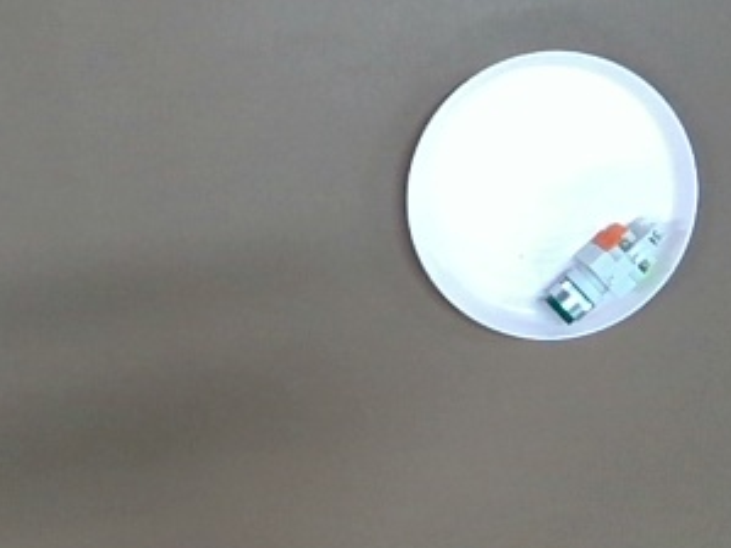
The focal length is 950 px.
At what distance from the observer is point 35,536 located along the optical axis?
0.66 meters

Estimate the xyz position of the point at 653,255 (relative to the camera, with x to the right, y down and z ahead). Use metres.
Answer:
(0.181, -0.012, 0.611)

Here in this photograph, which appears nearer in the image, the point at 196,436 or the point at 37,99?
the point at 37,99

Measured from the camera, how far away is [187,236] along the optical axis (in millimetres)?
621

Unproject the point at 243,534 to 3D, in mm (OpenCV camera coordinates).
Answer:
(-86, 180, 660)

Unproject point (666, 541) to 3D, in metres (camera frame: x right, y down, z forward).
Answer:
(0.205, 0.184, 0.672)

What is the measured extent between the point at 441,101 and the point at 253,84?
12.2 cm

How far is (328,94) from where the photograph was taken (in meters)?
0.61

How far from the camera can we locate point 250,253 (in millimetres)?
624

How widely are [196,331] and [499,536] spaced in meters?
0.25

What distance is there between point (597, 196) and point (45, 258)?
366mm

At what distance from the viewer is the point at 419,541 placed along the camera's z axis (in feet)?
2.18

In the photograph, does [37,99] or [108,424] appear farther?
[108,424]

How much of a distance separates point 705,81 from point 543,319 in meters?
0.18

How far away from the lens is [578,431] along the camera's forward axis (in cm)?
65.5

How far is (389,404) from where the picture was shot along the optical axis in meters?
0.65

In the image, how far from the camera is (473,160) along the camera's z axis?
0.61 m

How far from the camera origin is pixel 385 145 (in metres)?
0.61

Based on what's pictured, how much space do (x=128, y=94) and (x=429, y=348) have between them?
0.852ft

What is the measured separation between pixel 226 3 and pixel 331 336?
0.748 feet
